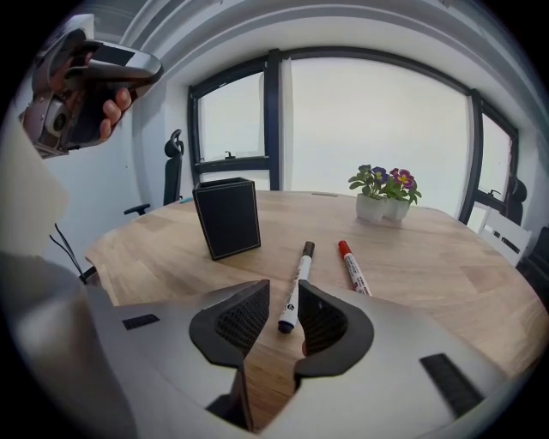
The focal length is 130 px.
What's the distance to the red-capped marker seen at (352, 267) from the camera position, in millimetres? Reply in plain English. Around 161 millimetres.
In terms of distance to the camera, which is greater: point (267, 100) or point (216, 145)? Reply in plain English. Point (216, 145) is deeper.
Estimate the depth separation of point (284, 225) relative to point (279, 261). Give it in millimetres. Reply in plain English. My estimate is 114 millimetres.
